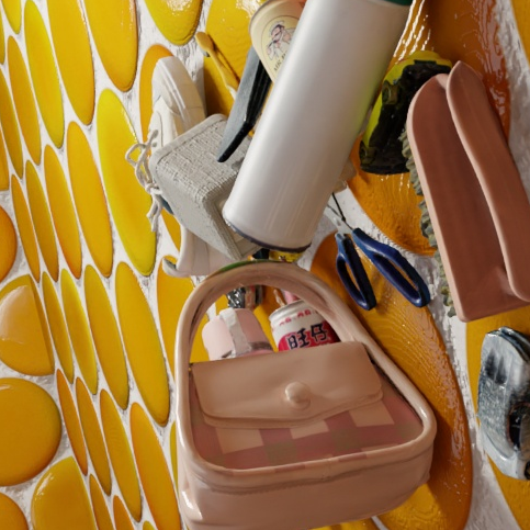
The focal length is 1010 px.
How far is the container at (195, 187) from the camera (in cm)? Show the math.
Opposite edges: (182, 134), (255, 251)
Real size ≈ 12.5 cm
Size in the image = √((255 - 182)² + (251 - 134)²) = 138 px
Depth = focal length × real size / size in the image = 1010 × 12.5 / 138 = 91.5 cm
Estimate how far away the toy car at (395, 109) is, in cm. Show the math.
Opposite edges: (426, 51), (375, 174)
Real size ≈ 8.7 cm
Size in the image = √((426 - 375)² + (174 - 51)²) = 133 px
Depth = focal length × real size / size in the image = 1010 × 8.7 / 133 = 66.1 cm
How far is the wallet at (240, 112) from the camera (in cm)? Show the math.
Opposite edges: (255, 50), (219, 162)
Real size ≈ 9.9 cm
Size in the image = √((255 - 219)² + (162 - 50)²) = 118 px
Depth = focal length × real size / size in the image = 1010 × 9.9 / 118 = 84.7 cm
